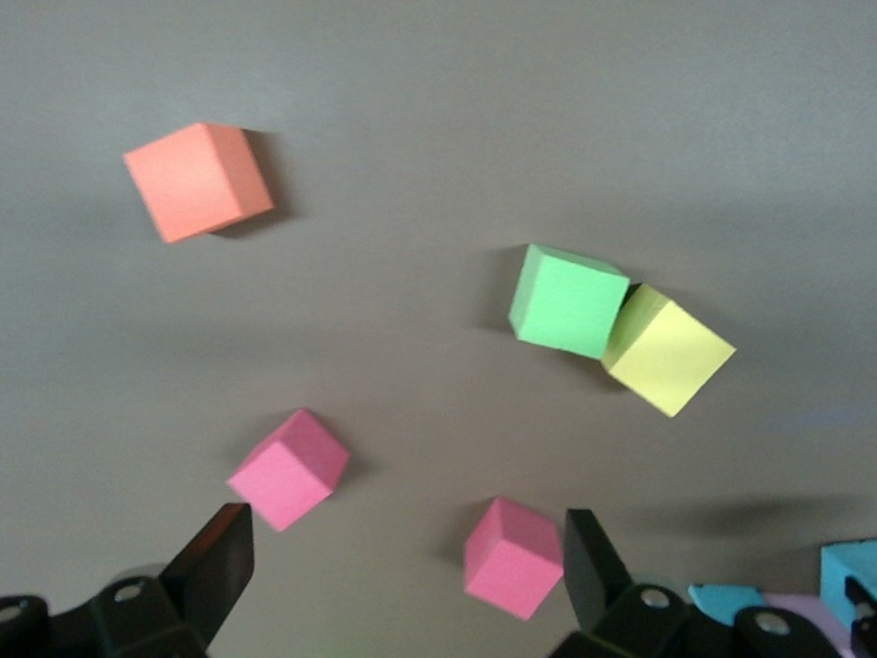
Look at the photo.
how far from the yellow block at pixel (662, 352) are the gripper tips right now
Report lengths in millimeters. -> It measures 258 millimeters.
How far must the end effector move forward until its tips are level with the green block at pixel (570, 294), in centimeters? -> About 19.7 centimeters.
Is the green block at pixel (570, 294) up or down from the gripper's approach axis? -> For pointing at the green block at pixel (570, 294), the required vertical shift in the tool frame is up.
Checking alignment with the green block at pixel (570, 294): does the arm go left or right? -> Going by the photo, right.
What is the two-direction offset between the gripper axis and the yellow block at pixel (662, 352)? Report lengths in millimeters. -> The gripper should go 159 millimeters right and 33 millimeters up.
